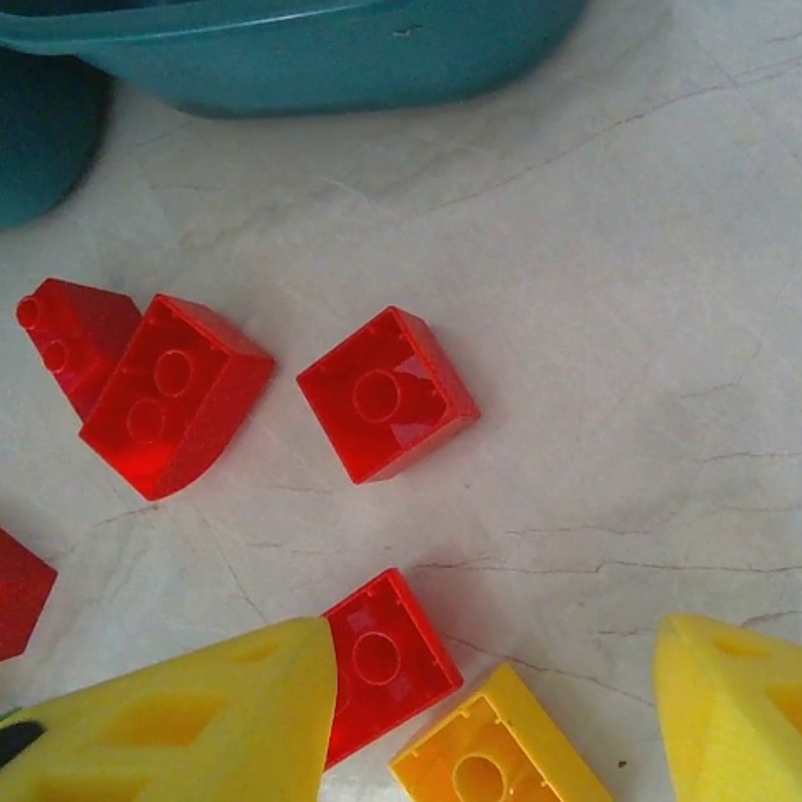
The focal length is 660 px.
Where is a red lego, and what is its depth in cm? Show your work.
Pixel: (191, 376)
Opposite edges: (126, 478), (224, 319)
Span in the image = sqrt((224 - 126)**2 + (478 - 319)**2) = 187 px
Actual span ~ 5.1 cm
Distance = focal length * actual span / span in the image = 660 * 5.1 / 187 = 18.0 cm
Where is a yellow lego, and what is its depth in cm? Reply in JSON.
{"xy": [498, 751], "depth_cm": 14.8}
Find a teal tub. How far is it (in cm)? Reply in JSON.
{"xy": [213, 57], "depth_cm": 14.1}
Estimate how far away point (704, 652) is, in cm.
7.6
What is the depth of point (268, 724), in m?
0.07
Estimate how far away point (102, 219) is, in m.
0.21
